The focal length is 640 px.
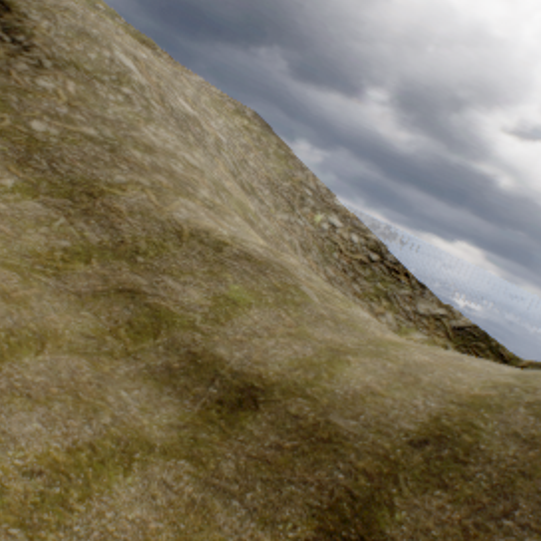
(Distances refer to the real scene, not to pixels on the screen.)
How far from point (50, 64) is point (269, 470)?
2021 cm

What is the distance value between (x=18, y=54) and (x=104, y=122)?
5.13 meters

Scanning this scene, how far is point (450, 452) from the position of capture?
12.4 m

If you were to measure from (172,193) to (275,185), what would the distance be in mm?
19099

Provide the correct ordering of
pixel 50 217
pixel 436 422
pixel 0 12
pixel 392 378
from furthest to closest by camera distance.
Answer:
pixel 0 12 → pixel 50 217 → pixel 392 378 → pixel 436 422

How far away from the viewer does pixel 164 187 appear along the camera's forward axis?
69.2 feet

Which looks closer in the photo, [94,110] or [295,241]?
[94,110]

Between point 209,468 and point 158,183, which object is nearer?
point 209,468

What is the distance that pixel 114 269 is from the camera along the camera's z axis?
1581cm

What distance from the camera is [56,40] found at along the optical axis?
27411 mm

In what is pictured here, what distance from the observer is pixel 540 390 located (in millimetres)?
14667

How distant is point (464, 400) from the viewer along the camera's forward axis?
14.0m

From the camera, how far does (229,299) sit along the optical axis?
653 inches

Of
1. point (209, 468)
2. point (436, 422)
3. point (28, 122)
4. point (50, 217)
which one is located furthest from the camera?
point (28, 122)

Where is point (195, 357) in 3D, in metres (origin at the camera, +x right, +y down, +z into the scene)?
(-1.66, 1.81, 13.92)

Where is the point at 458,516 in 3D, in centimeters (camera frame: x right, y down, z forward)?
(303, 397, 1121)

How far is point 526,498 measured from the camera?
460 inches

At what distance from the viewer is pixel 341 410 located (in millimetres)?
13045

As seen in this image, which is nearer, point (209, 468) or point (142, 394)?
point (209, 468)

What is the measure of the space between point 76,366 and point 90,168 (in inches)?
377

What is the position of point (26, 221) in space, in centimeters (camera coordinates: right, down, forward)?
(-639, -131, 1609)

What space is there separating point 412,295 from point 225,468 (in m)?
30.5

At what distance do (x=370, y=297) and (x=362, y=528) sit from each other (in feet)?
92.0
